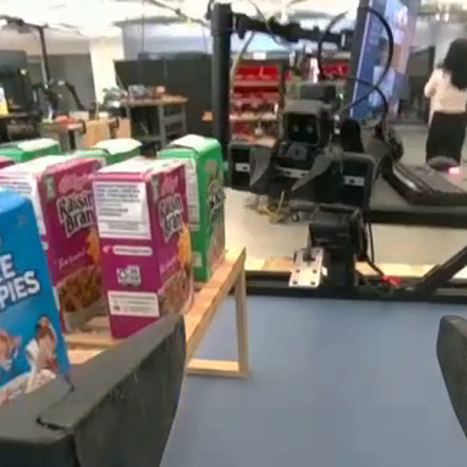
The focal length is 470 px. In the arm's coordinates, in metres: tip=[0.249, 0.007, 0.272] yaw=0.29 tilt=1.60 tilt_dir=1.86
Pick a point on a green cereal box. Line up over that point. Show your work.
Green cereal box: pixel (198, 149)
Where the gripper would land: below the picture
Error right in the picture ≈ -0.074 m
Error up in the picture ≈ 0.314 m
Picture right, in the arm's axes = (cos(yaw), sin(yaw)) = (cos(0.29), sin(0.29)) = (0.958, 0.286)
Picture up, in the arm's axes = (-sin(yaw), cos(yaw)) = (-0.286, 0.958)
Move = error right * picture right + error up * picture up = -0.074 * (0.958, 0.286) + 0.314 * (-0.286, 0.958) = (-0.161, 0.280) m
Goal = tip + move = (0.249, 0.007) + (-0.161, 0.280) = (0.088, 0.287) m
Length of the move = sqrt((-0.161)^2 + 0.280^2) = 0.323 m
Lined up to begin with (within 0.02 m)? 0.323 >= 0.02, so no
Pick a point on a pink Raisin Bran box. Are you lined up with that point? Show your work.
Pink Raisin Bran box: pixel (140, 186)
Where the gripper would land: below the picture
Error right in the picture ≈ -0.093 m
Error up in the picture ≈ 0.197 m
Picture right, in the arm's axes = (cos(yaw), sin(yaw)) = (cos(0.29), sin(0.29)) = (0.958, 0.286)
Picture up, in the arm's axes = (-sin(yaw), cos(yaw)) = (-0.286, 0.958)
Move = error right * picture right + error up * picture up = -0.093 * (0.958, 0.286) + 0.197 * (-0.286, 0.958) = (-0.145, 0.162) m
Goal = tip + move = (0.249, 0.007) + (-0.145, 0.162) = (0.104, 0.169) m
Length of the move = sqrt((-0.145)^2 + 0.162^2) = 0.217 m
Lined up (within 0.02 m)? 0.217 >= 0.02, so no
